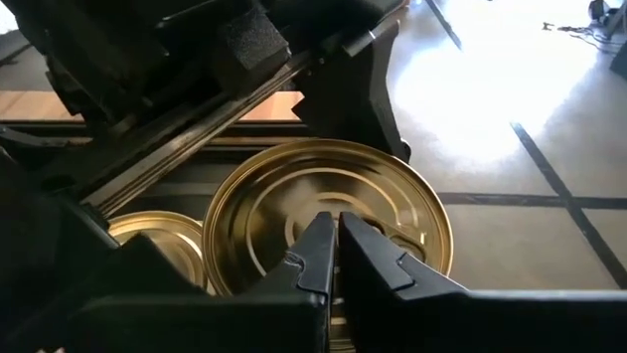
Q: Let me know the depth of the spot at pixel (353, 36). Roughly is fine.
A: 0.12 meters
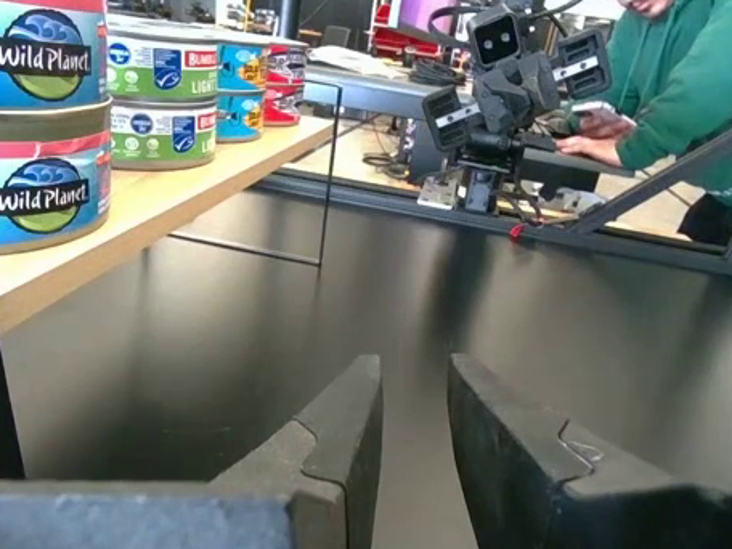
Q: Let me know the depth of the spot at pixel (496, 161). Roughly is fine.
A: 0.72 meters
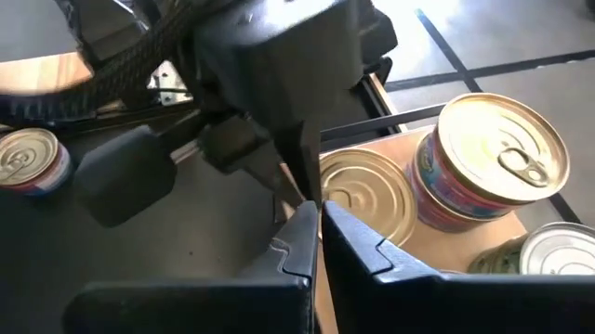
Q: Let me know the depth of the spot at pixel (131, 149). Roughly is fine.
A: 0.12 meters
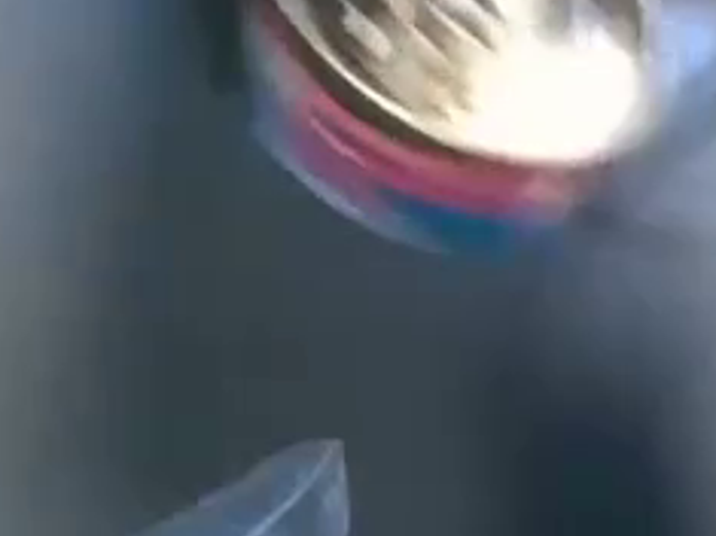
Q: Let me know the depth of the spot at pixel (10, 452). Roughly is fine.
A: 0.24 meters
